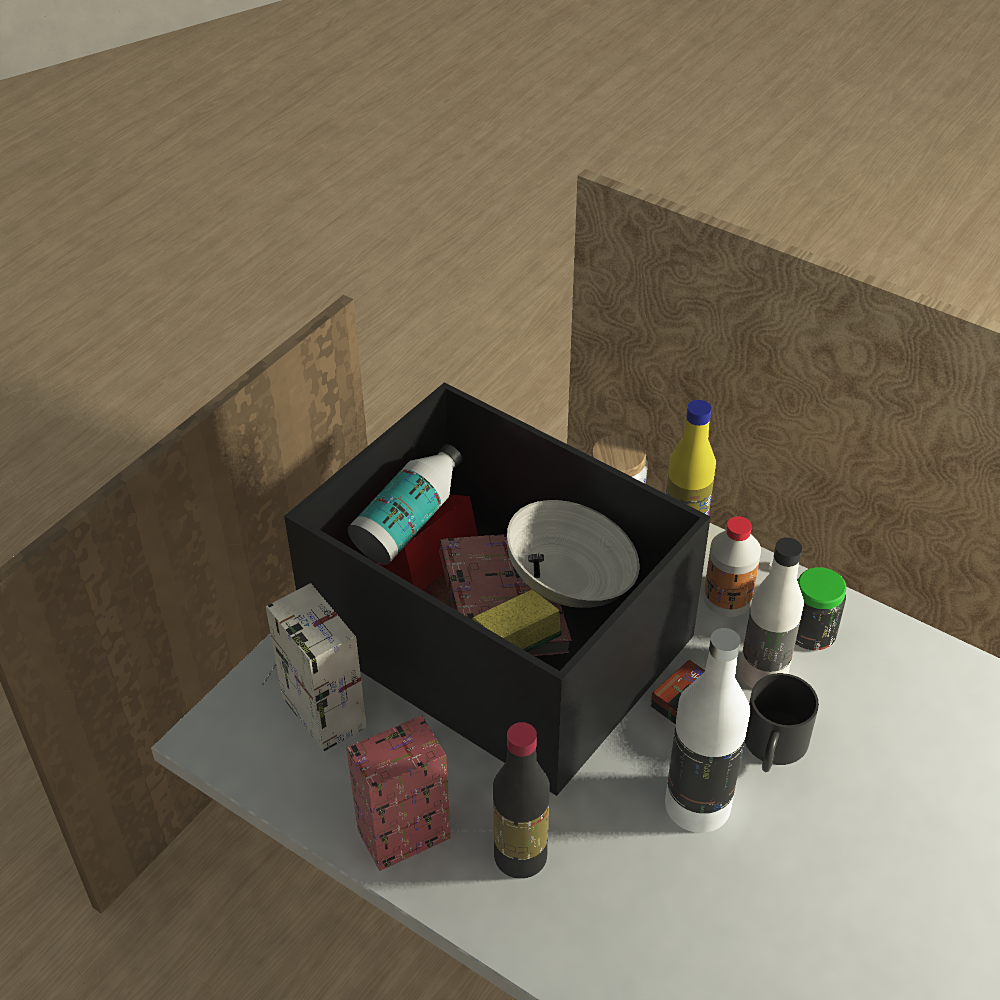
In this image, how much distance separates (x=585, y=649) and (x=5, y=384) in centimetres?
207.6

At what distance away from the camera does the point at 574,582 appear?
1753mm

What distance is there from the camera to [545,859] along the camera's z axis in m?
1.615

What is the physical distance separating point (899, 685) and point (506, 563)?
20.10 inches

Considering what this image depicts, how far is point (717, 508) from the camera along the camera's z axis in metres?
2.323

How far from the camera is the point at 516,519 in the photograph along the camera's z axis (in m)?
1.749

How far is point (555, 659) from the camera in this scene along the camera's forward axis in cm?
182.2

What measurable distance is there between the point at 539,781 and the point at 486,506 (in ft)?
1.754

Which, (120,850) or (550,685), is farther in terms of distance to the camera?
(120,850)

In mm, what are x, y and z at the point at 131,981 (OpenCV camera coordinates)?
(-566, 739, 2223)

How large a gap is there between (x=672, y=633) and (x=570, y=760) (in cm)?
21.6

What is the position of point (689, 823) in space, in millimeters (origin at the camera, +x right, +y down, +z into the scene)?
(215, 367, 1640)

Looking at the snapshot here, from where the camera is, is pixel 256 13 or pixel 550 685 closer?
pixel 550 685

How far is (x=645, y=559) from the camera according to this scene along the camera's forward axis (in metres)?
1.806

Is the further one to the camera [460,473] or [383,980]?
[383,980]

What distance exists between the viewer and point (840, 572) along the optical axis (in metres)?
2.245

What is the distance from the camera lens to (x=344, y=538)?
1.816 m
